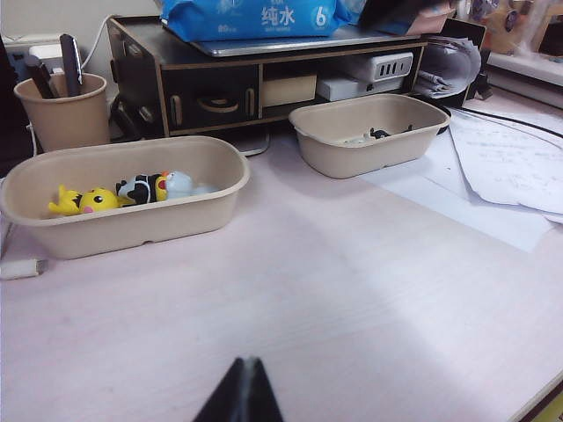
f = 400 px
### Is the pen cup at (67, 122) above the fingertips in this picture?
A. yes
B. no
A

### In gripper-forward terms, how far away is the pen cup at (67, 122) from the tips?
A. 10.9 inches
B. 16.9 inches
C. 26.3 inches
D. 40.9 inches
A

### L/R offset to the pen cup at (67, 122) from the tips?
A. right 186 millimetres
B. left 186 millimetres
B

